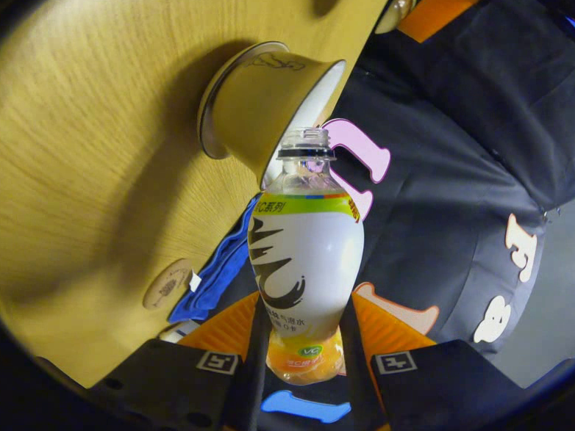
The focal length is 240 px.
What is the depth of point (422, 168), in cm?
68.4
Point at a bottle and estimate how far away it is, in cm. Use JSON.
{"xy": [304, 227], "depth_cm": 9.2}
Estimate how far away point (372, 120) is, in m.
0.711
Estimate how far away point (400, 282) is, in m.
0.472
